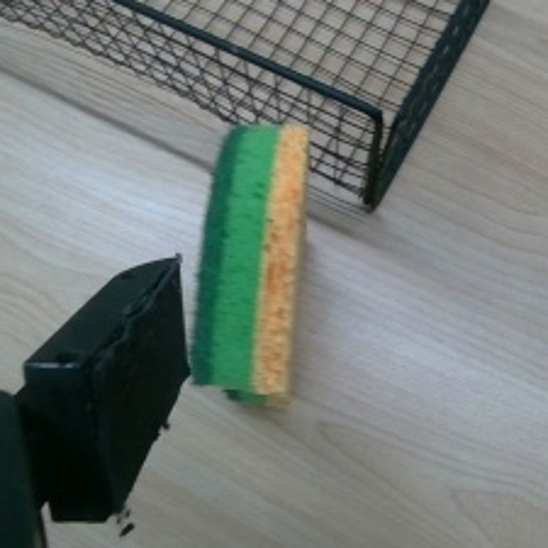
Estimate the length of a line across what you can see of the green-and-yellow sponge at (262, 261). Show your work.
Physical size: about 2.6 cm
Endpoints: (199, 256), (299, 265)
Apparent size = sqrt((299 - 199)^2 + (265 - 256)^2) = 100 px
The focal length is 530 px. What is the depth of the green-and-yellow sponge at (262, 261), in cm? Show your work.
Depth = focal length * physical size / apparent size = 530 * 2.6 / 100 = 13.8 cm
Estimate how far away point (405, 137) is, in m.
0.254
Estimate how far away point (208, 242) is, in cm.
14.0
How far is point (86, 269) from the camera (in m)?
0.242
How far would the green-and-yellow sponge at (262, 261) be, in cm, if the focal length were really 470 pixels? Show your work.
Depth = focal length * physical size / apparent size = 470 * 2.6 / 100 = 12.2 cm
